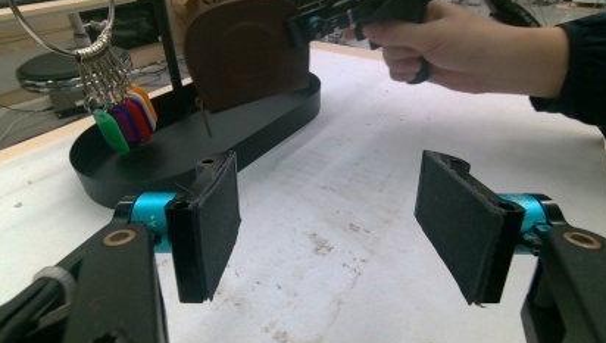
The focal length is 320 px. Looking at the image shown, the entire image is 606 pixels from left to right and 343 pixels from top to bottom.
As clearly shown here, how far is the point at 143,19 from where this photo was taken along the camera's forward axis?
2386 millimetres

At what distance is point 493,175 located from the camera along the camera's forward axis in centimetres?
29.3

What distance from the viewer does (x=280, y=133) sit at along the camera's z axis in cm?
33.6

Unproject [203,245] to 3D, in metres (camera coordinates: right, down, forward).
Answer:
(-0.024, 0.018, 0.077)

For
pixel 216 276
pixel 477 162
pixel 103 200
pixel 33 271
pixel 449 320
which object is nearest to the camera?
pixel 216 276

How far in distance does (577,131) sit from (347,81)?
0.28 meters

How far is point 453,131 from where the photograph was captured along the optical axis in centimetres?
35.7

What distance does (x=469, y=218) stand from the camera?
0.265 ft

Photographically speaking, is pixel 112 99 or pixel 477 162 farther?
pixel 477 162

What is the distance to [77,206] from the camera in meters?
0.27

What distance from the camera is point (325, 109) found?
407 millimetres

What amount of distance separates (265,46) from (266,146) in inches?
3.82

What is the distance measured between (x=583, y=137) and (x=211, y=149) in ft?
1.31

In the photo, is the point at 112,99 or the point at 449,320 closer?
the point at 449,320

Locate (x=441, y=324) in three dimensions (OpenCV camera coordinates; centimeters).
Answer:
(8.0, 8.8, 18.3)

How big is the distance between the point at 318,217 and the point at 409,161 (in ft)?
0.39

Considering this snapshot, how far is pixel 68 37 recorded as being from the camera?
5.000 ft
